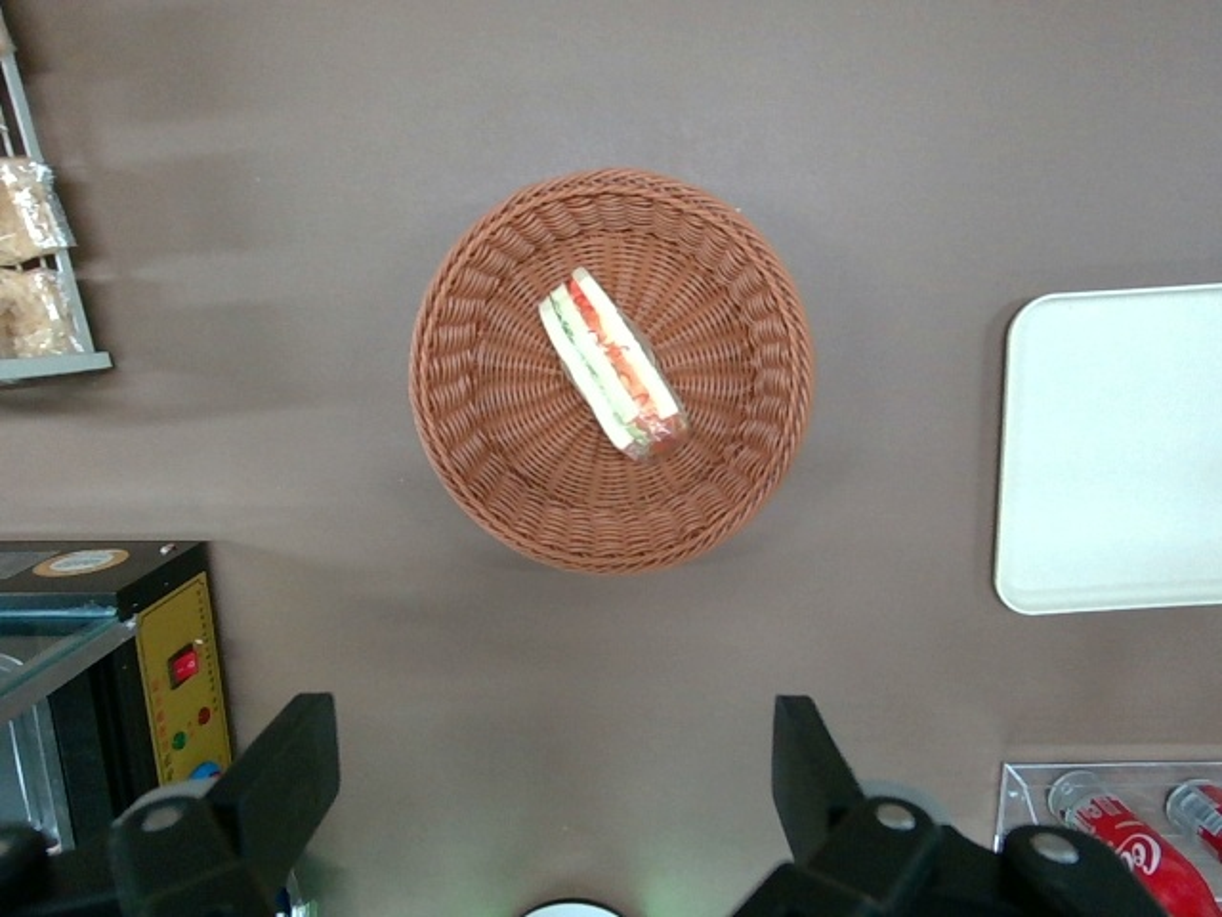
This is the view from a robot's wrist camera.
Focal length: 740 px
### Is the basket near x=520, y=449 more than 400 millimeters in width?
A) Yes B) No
B) No

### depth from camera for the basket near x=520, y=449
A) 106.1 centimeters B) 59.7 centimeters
B) 59.7 centimeters

